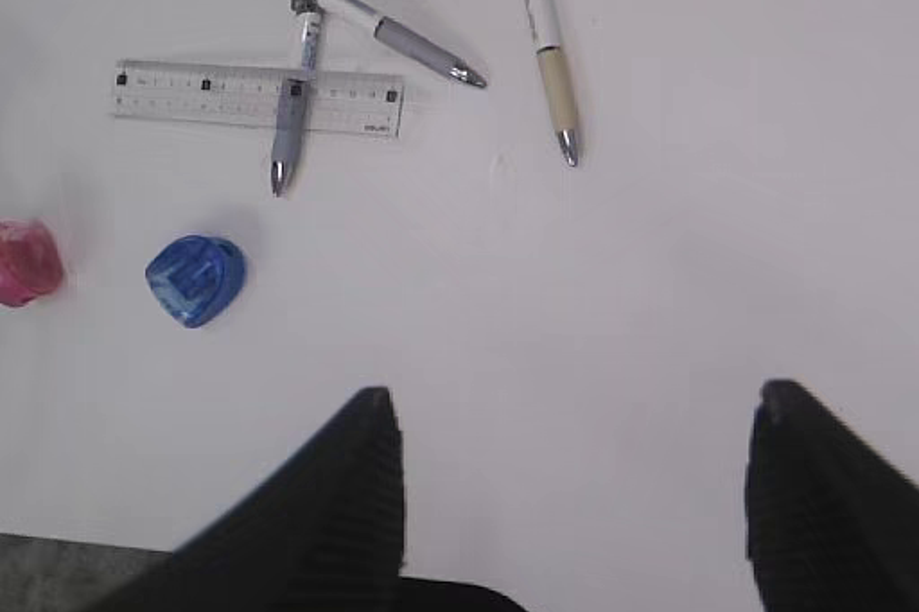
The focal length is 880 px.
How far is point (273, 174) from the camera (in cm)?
42.2
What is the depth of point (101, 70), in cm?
45.1
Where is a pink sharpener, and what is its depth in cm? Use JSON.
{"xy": [27, 264], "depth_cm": 42.5}
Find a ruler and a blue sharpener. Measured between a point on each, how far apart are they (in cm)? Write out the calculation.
Ruler: at (257, 97), depth ~ 43.0 cm
Blue sharpener: at (194, 279), depth ~ 41.6 cm
Difference across the image ~ 9.0 cm
Depth difference = 43.0 - 41.6 = 1.4 cm
Distance = sqrt(difference across the image**2 + depth difference**2) = sqrt(9.0**2 + 1.4**2) = 9.1 cm
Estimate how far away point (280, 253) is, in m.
0.43
